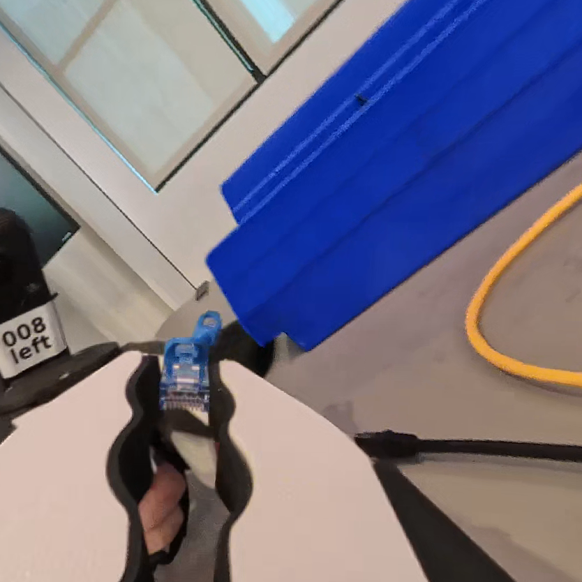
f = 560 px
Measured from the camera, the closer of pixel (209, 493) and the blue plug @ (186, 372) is the blue plug @ (186, 372).
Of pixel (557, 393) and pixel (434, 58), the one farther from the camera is pixel (434, 58).
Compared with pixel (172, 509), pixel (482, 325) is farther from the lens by 4.5cm.
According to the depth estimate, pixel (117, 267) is 285.2cm from the camera.
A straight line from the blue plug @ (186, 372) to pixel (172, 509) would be 15.9cm long.
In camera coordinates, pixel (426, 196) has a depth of 37.1cm.
